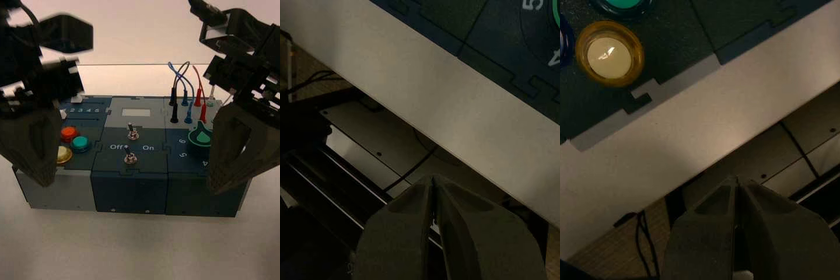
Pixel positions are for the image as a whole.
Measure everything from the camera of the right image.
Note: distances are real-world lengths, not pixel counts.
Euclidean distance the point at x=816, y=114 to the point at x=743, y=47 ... 335mm
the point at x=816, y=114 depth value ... 432mm
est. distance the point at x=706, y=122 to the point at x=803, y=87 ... 115mm
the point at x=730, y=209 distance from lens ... 94mm
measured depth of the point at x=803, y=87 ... 273mm
